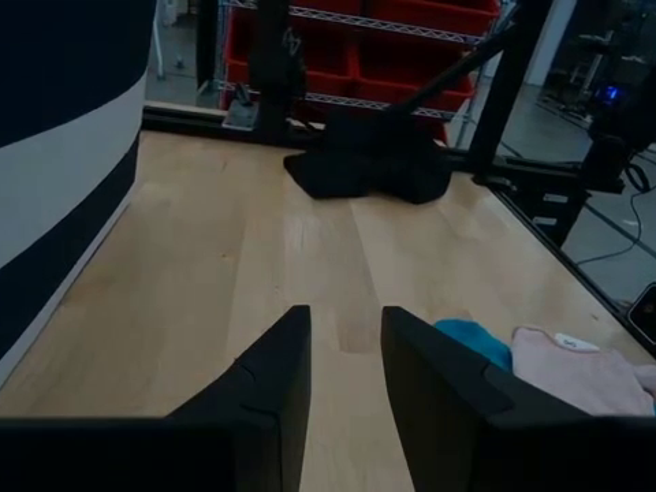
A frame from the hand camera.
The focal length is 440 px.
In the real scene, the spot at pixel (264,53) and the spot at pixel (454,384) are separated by 0.687 m, point to point.
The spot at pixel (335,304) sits 0.383 m from the camera.
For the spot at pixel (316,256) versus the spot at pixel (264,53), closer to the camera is the spot at pixel (316,256).
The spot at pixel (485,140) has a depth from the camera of 0.740 m.
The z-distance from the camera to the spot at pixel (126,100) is 0.332 m.
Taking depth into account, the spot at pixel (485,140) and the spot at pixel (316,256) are 0.436 m apart.
